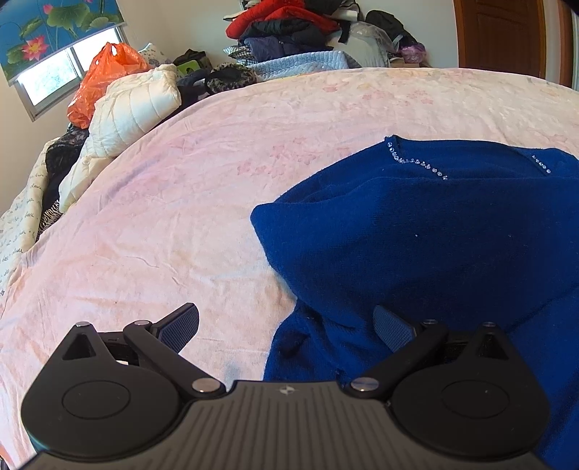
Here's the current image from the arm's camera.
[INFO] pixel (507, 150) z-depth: 22 centimeters
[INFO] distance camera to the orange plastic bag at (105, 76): 69 centimeters
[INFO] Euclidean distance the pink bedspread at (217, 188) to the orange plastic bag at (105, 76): 89 centimeters
